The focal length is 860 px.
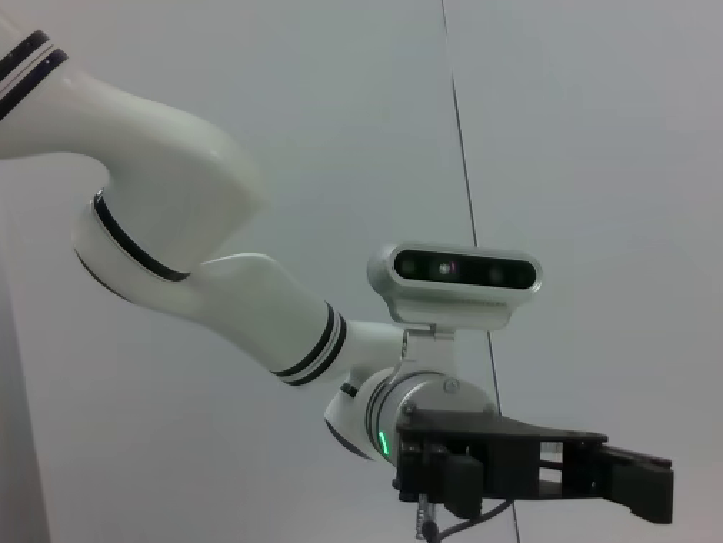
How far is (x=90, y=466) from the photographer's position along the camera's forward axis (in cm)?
74.4

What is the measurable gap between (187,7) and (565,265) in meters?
0.394

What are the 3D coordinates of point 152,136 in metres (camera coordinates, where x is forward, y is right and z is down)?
(0.412, -0.098, -0.063)

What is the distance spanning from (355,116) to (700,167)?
30.6cm

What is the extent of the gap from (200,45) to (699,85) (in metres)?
0.434

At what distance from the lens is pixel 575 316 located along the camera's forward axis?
75.1cm

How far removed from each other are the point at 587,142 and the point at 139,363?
43.1 centimetres

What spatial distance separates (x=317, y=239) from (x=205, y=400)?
0.167 metres

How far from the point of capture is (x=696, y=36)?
2.453 feet

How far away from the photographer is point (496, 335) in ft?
2.465

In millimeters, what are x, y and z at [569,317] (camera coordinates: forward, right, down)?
(752, 182, 41)

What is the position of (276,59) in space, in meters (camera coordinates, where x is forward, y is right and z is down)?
(0.751, -0.073, -0.183)

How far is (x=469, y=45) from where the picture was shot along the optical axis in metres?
0.750

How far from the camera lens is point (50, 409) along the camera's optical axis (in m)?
0.746

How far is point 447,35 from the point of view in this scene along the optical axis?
750 millimetres

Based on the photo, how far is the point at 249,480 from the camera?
2.445 feet

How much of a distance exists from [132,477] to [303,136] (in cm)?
32.4

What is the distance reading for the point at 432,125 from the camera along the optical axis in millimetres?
751
